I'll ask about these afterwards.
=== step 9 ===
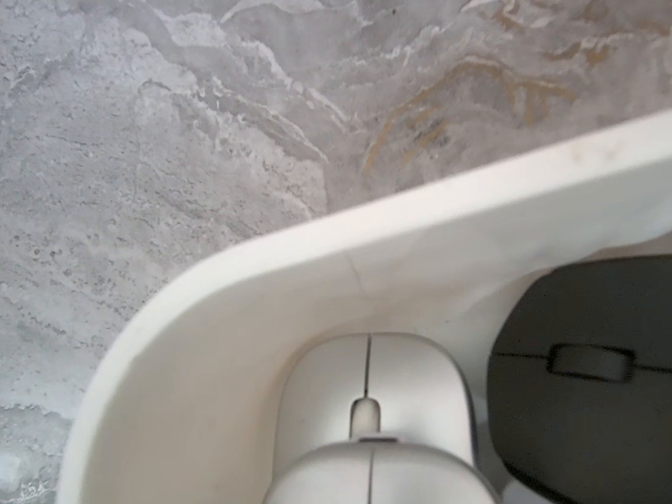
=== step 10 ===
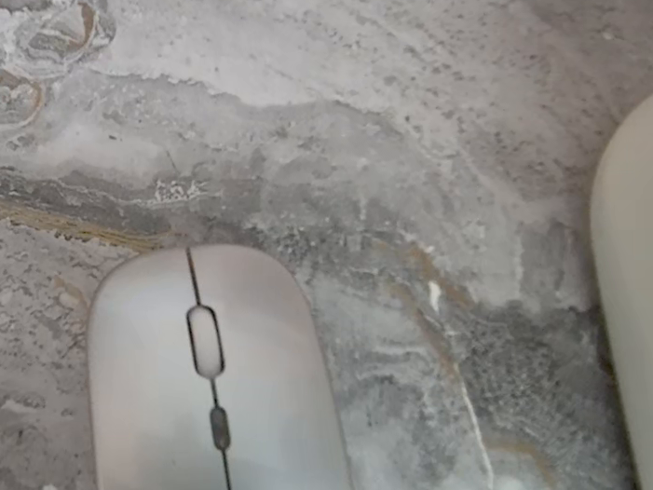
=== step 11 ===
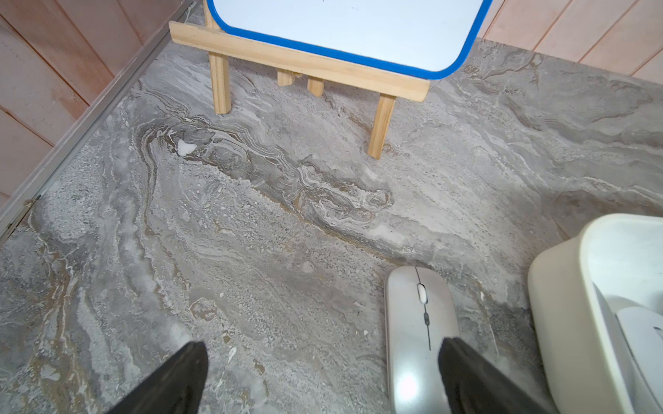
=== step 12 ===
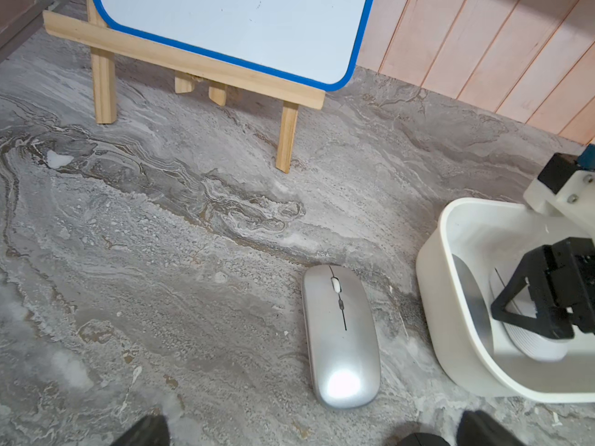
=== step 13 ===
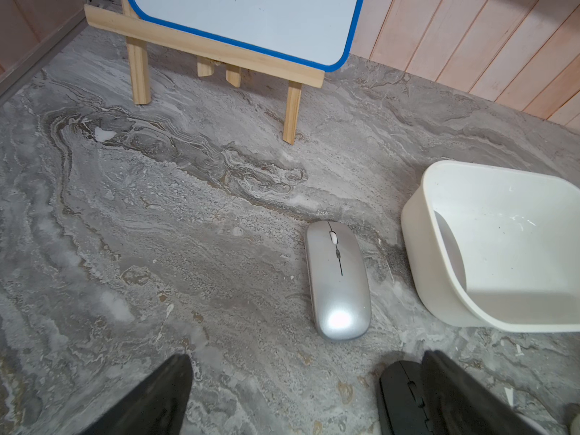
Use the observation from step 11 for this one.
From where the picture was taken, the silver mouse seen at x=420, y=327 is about 18.6 centimetres away.
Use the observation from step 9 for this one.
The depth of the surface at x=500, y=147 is 11.7 centimetres.
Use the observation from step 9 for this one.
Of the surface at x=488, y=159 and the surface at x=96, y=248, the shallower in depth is the surface at x=488, y=159.
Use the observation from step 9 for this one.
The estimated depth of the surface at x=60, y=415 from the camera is 15.9 centimetres.
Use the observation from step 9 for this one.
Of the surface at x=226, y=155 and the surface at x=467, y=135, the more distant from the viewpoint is the surface at x=226, y=155.
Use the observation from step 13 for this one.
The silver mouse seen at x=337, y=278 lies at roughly 21.6 centimetres from the camera.
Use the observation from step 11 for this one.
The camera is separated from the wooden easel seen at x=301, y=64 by 20.3 centimetres.
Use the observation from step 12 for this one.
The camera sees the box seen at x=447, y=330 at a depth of 23.2 centimetres.
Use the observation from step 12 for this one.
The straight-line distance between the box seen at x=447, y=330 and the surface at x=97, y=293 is 26.8 centimetres.
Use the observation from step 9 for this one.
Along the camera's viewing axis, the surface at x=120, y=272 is 15.7 centimetres out.
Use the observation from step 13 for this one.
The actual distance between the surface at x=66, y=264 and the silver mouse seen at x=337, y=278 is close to 22.7 centimetres.
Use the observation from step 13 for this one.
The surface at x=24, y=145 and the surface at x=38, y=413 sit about 22.7 centimetres from each other.
